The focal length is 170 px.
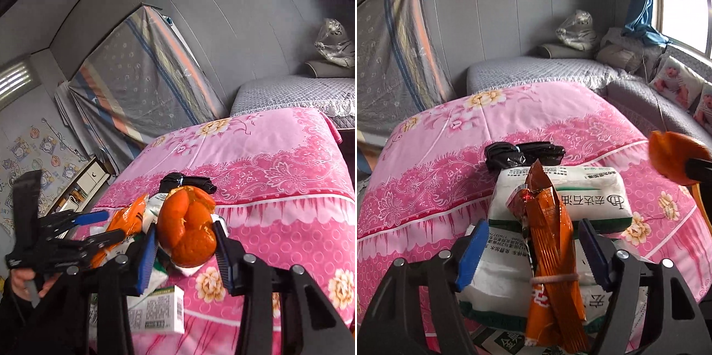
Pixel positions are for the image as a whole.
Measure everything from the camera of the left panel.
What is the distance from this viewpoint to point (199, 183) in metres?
0.301

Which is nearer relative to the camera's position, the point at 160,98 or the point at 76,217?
the point at 76,217

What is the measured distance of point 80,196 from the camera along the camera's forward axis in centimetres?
219.1

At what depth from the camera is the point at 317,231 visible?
0.147 m

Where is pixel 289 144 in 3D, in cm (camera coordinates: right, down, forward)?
(23.3, -7.2, 29.1)

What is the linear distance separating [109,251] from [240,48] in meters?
1.893

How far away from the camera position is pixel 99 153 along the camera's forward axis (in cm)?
235.2

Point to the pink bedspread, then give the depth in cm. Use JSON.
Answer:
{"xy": [280, 175], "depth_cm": 25.2}

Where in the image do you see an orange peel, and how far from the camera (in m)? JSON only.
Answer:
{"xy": [188, 228], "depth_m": 0.097}

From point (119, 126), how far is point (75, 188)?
3.830 ft

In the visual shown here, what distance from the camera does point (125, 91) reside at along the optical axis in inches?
58.99

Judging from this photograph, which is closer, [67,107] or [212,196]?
[212,196]

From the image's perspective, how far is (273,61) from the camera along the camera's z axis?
1.181 meters

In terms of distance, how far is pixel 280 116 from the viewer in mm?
397

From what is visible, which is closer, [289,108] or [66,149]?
[289,108]

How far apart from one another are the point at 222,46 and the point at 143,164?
1.575 meters

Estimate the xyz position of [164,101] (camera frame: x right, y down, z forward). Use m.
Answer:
(-0.127, -0.705, 1.443)

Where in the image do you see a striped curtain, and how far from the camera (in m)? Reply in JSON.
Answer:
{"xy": [141, 82], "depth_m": 1.379}

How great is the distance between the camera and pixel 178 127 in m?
1.580

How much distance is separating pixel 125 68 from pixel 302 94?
1490mm
